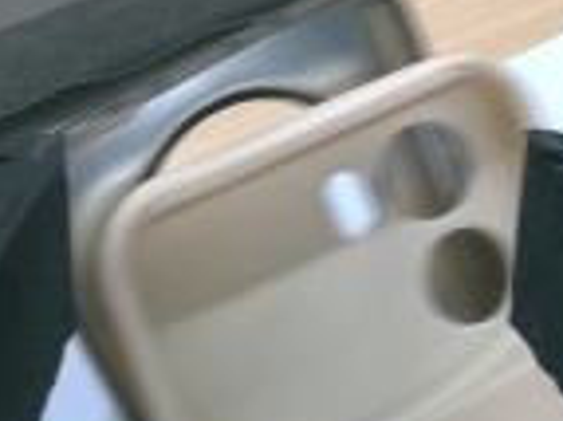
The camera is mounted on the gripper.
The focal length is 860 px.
I want to know how far the spot at pixel x=356, y=116 is from the camera. (in cm)
14.9
Along the viewing direction, how far away is the spot at pixel x=486, y=285, in cm?
16.3
In terms of distance to the camera, which is greater: the spot at pixel x=549, y=340 or the spot at pixel x=352, y=344?
spot at pixel x=352, y=344
what's the real distance the beige phone case at x=340, y=352 to the spot at pixel x=246, y=371
(in cm)
1.8
How far back from the lens is the beige phone case at x=340, y=352, in cm?
15.6
Let me know the depth of the spot at pixel x=387, y=383. (in cm)
15.9
Which is closer: the spot at pixel x=238, y=5, the spot at pixel x=246, y=371?
spot at pixel x=246, y=371
